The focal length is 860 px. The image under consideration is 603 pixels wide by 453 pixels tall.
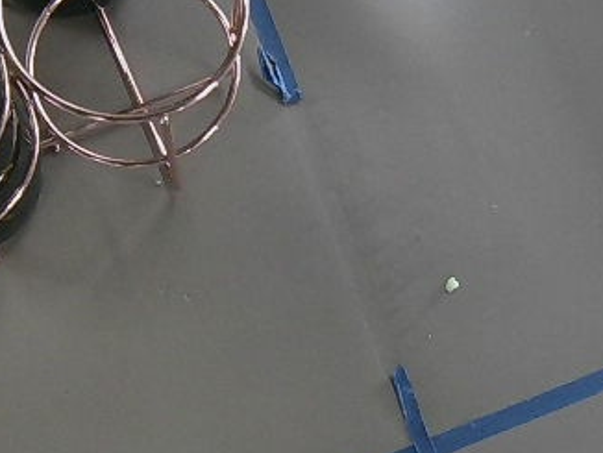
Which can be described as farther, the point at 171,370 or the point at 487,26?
the point at 487,26

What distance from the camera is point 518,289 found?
0.418 metres

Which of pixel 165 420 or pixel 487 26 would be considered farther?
pixel 487 26

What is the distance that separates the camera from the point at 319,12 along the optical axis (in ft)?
1.416

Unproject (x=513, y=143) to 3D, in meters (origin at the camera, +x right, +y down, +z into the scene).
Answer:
(0.105, -0.041, 0.432)

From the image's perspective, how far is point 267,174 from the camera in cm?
41.2

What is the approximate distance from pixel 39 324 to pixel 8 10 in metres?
0.151

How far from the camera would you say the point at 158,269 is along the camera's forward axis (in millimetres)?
395

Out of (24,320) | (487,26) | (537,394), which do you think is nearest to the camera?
(24,320)

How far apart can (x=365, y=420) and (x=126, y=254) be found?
0.439 ft

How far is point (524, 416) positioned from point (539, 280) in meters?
0.066

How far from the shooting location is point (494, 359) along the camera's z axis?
1.342ft

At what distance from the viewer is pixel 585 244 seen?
1.400ft

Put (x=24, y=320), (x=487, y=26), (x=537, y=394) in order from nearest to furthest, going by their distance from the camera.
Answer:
1. (x=24, y=320)
2. (x=537, y=394)
3. (x=487, y=26)

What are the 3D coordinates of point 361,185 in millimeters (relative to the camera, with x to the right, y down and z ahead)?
(29, -20, 417)

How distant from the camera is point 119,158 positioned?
403mm

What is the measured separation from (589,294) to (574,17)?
0.473 ft

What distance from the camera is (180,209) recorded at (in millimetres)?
402

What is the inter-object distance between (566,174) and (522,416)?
122mm

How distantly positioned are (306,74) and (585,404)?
0.207 meters

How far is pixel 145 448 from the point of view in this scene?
379mm

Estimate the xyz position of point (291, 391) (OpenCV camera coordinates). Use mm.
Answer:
(-5, 75, 393)

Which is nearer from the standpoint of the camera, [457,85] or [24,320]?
[24,320]
